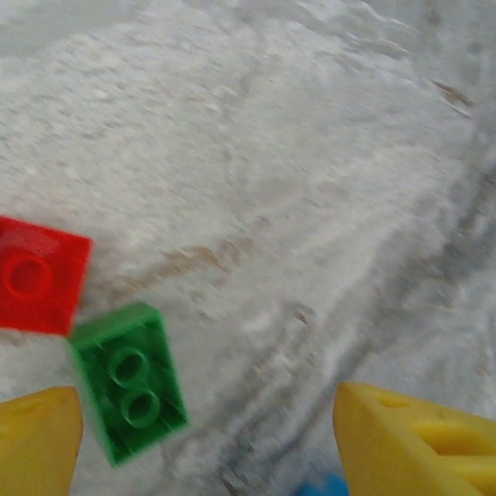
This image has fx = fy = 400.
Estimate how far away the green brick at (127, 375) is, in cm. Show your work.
Actual size ~ 5.0 cm
Edges: (111, 313), (147, 447)
Apparent size = sqrt((147 - 111)**2 + (447 - 313)**2) = 139 px
Distance from the camera = focal length * actual size / apparent size = 400 * 5.0 / 139 = 14.4 cm
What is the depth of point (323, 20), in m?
0.20
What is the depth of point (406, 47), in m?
0.24
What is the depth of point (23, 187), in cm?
13.6
